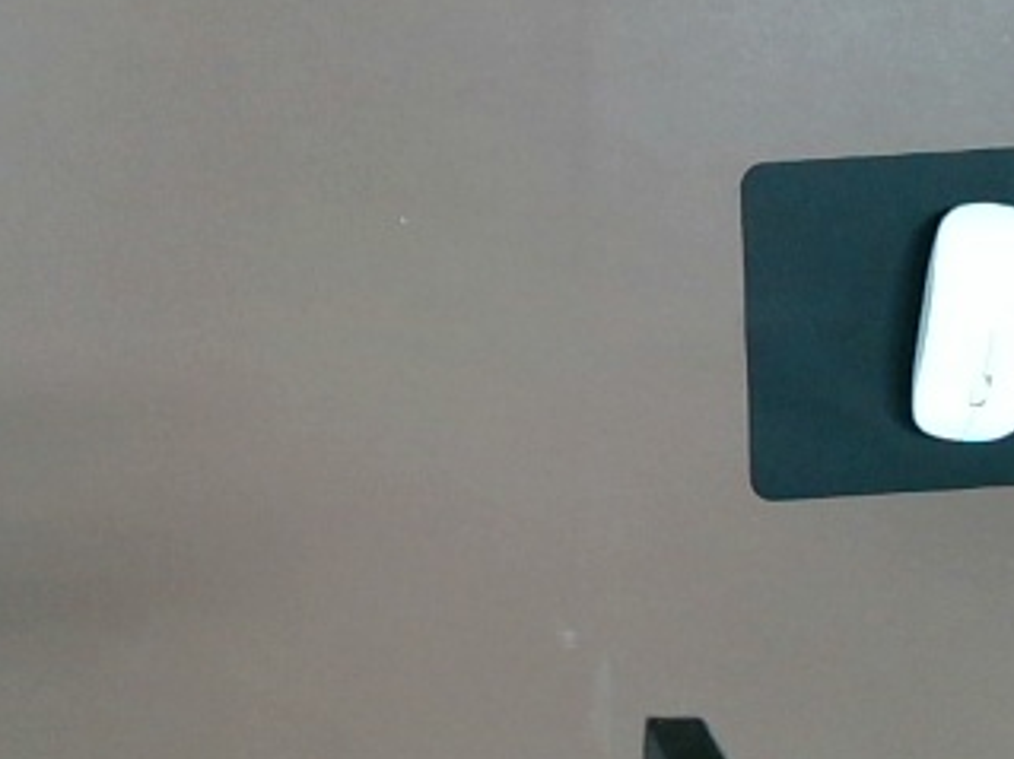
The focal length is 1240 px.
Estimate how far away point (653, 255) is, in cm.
58.1
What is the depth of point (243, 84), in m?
0.57
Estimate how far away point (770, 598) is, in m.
0.60
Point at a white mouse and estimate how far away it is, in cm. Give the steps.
Location: (993, 284)
Opposite edges: (970, 440), (1004, 204)
Apparent size = √((1004 − 970)² + (440 − 204)²) = 238 px
Real size ≈ 11.1 cm
Depth = focal length × real size ÷ apparent size = 1240 × 11.1 ÷ 238 = 57.8 cm
